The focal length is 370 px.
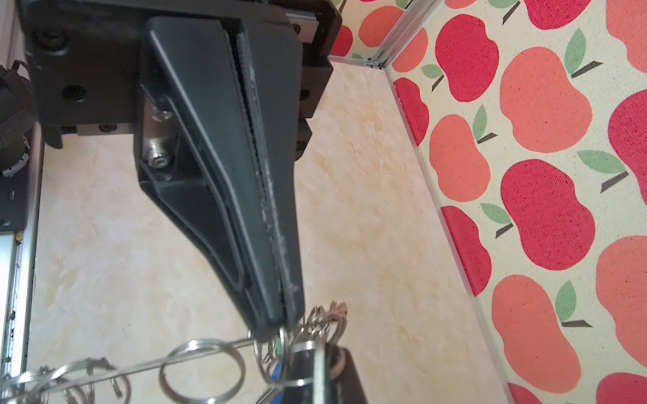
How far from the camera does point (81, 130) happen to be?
12.4cm

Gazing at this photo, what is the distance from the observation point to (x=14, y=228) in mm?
444

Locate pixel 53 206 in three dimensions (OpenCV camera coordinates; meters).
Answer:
(-0.352, 0.004, 0.477)

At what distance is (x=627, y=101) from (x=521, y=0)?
0.256m

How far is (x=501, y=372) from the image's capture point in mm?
748

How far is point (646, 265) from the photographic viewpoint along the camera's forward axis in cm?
55.5

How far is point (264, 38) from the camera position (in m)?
0.104

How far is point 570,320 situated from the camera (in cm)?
64.9

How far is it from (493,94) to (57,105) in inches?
30.30

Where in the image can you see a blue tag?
[277,400]

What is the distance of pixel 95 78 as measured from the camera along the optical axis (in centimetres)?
10.3

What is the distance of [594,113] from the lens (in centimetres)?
58.7

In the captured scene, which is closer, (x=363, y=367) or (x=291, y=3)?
(x=291, y=3)

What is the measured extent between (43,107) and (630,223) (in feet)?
2.346

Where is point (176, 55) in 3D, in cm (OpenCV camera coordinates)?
(-3.8, -3.5, 9.0)

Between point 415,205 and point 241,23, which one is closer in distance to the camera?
point 241,23

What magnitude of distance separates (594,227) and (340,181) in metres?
0.428

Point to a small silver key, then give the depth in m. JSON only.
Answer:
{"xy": [319, 390], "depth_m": 0.081}

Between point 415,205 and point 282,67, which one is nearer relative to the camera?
point 282,67
